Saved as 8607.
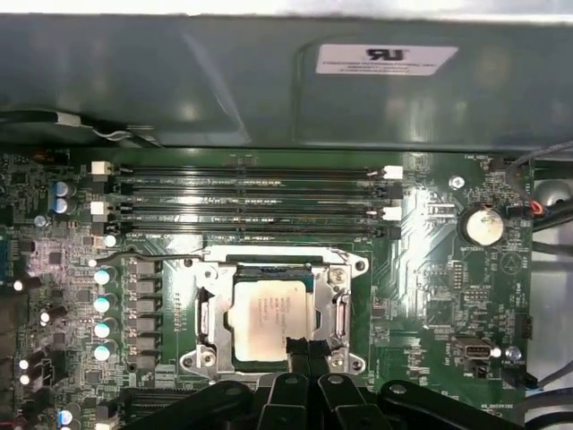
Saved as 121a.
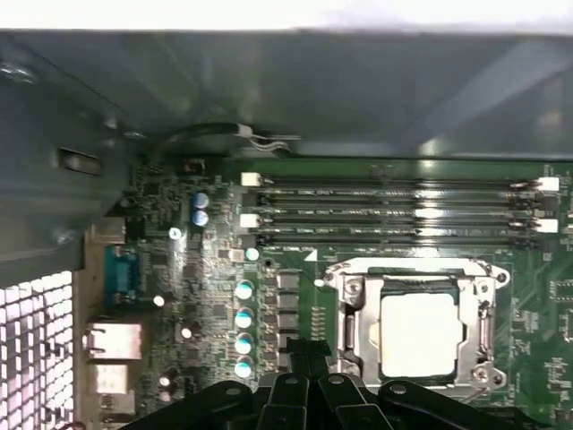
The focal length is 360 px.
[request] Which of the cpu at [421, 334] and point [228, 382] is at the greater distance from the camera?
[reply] The cpu at [421, 334]
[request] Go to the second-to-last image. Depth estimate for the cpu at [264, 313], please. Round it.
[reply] 0.19 m
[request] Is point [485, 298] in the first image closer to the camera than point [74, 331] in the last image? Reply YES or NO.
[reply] NO
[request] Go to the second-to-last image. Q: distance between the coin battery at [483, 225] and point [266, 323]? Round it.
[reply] 0.13 m
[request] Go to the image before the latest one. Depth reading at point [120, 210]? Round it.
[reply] 0.19 m
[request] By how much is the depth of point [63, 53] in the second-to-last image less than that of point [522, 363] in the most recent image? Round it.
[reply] 0.11 m
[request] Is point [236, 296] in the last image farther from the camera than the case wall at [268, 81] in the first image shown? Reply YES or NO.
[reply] YES
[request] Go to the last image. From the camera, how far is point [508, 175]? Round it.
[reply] 0.19 m
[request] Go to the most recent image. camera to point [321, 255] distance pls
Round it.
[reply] 0.19 m
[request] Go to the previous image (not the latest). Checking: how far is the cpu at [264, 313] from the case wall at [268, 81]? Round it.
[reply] 0.13 m
